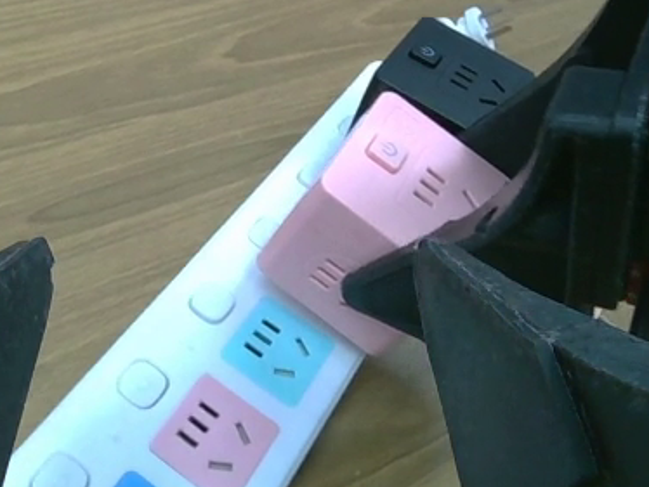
If this photo were mirrored by mistake, on which side of the black cube adapter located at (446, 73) would the white power strip appear, right or left? Return JSON.
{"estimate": "right"}
Answer false or true: in the wrist camera view, the gripper is to the left of the black cube adapter. Return JSON.
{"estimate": "true"}
